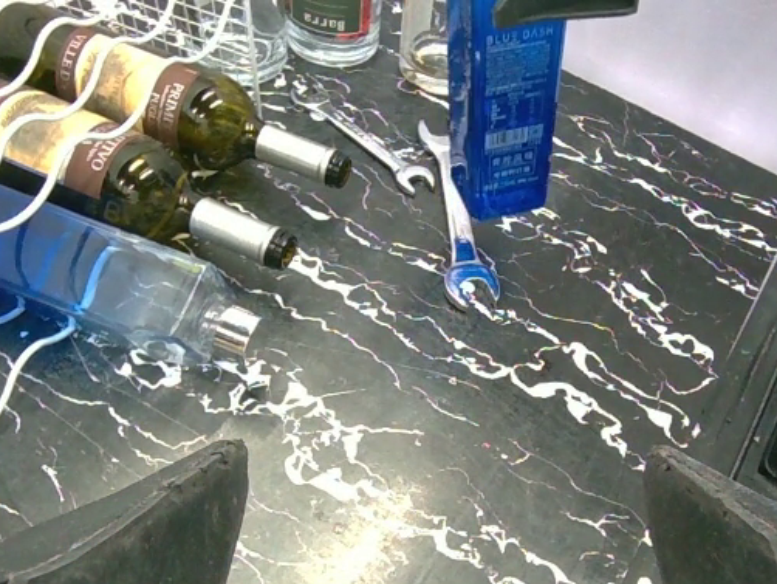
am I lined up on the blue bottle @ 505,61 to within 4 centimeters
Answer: Nope.
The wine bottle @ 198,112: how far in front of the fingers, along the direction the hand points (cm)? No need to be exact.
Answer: 39 centimeters ahead.
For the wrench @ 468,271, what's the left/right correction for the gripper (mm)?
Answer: 13 millimeters right.
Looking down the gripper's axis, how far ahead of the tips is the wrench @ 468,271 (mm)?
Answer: About 317 millimeters.
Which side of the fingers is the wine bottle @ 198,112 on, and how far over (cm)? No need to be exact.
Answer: My estimate is 19 centimeters left.
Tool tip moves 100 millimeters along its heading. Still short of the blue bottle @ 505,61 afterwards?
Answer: Yep.
